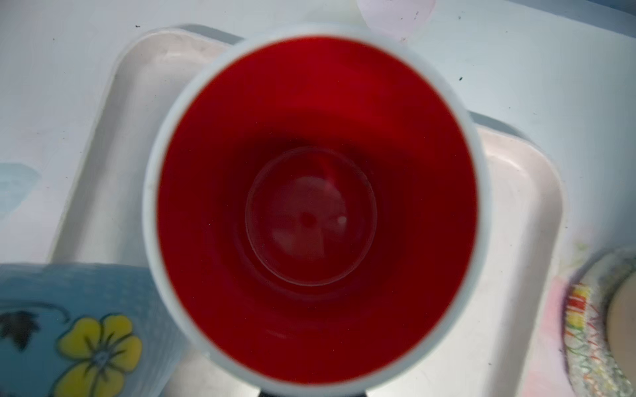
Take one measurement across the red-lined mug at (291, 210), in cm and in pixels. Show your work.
Real span ≈ 8.6 cm
Opposite edges: (143, 210), (489, 210)
Span in the image = 489 − 143 = 346 px
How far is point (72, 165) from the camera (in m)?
0.15
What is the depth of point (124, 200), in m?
0.14
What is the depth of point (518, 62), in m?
0.14
